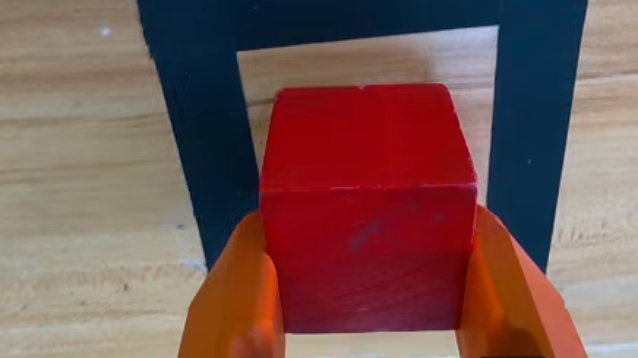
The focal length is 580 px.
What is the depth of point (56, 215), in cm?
16.1
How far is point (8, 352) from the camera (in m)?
0.190
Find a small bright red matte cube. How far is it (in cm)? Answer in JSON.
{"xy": [368, 202], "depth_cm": 10.4}
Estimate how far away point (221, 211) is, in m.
0.161
